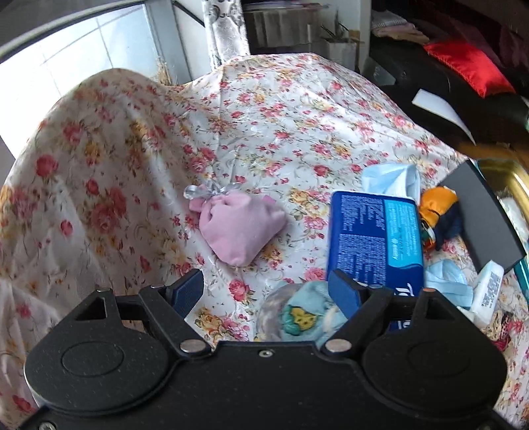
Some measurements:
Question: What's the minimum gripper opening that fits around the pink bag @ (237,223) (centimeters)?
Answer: 7.3

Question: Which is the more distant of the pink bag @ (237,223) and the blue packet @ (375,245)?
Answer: pink bag

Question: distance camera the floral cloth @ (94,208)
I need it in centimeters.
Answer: 17.5

